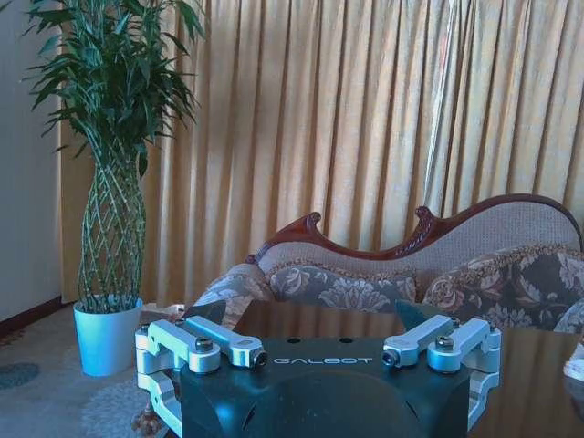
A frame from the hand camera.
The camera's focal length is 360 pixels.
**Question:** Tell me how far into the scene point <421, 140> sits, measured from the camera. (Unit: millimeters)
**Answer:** About 2310 mm from the camera.

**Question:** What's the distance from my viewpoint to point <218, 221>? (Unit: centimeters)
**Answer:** The camera is 250.6 cm from point <218, 221>.

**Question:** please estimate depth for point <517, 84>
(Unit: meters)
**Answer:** About 2.267 m from the camera.

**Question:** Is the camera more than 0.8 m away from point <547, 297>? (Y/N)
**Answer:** Y

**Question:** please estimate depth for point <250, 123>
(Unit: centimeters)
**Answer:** I'd say 239.6 cm.

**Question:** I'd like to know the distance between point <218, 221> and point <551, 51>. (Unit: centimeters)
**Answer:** Roughly 240.1 cm.

